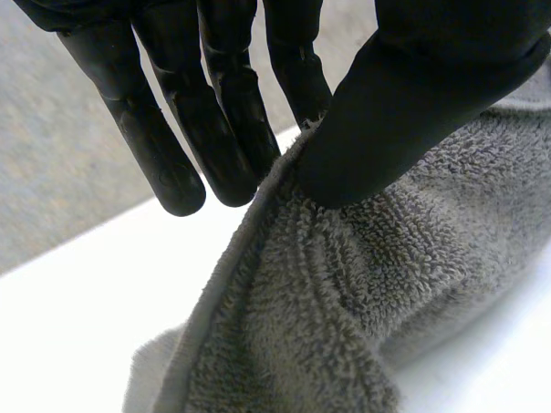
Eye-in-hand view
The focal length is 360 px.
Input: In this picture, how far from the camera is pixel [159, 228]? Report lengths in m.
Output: 0.528 m
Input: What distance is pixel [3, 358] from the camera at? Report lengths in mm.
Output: 360 mm
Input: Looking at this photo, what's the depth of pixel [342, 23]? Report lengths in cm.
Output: 77.8 cm
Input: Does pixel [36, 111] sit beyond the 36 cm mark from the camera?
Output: yes
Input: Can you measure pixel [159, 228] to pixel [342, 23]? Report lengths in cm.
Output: 59.2 cm
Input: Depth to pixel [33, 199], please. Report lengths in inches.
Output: 23.9 in
